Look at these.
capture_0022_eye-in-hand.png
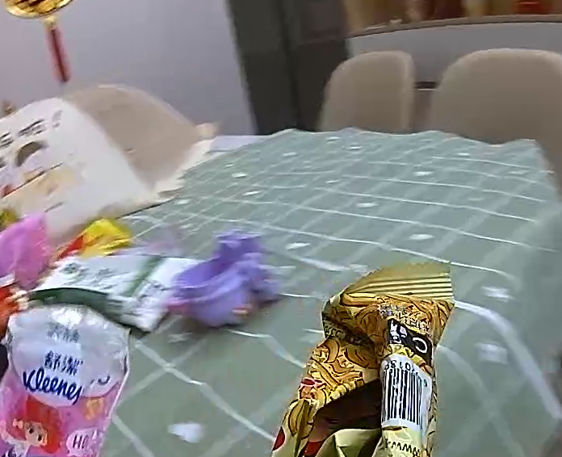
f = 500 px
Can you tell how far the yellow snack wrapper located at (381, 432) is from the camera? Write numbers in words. One hundred three millimetres.
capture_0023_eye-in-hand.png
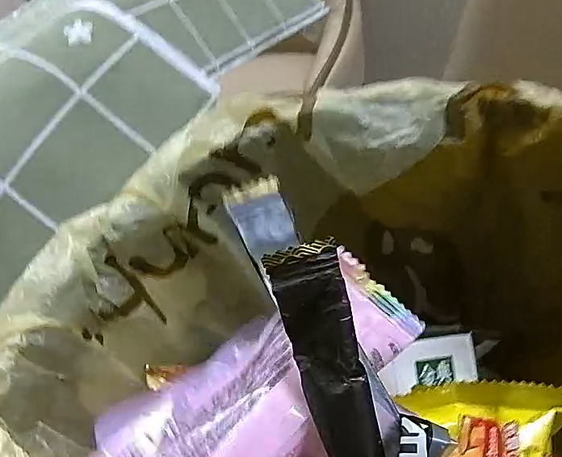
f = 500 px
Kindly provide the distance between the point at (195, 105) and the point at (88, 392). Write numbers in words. One hundred thirty-five millimetres.
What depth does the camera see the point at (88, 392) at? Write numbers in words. One hundred thirty-seven millimetres.
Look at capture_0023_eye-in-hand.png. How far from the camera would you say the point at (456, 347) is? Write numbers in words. One hundred fifty-one millimetres.
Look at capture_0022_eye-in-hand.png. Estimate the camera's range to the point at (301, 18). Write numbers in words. One thousand nine hundred four millimetres.
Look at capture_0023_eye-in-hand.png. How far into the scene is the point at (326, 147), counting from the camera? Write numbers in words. One hundred fifty-seven millimetres.
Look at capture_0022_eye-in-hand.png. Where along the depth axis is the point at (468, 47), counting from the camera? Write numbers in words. One thousand two hundred eighty-three millimetres.
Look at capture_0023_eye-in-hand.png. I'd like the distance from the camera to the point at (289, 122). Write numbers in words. One hundred fifty-nine millimetres.
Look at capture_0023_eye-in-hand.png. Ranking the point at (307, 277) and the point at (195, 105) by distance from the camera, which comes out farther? The point at (195, 105).
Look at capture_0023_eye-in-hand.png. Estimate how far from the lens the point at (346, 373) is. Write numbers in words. One hundred eight millimetres.
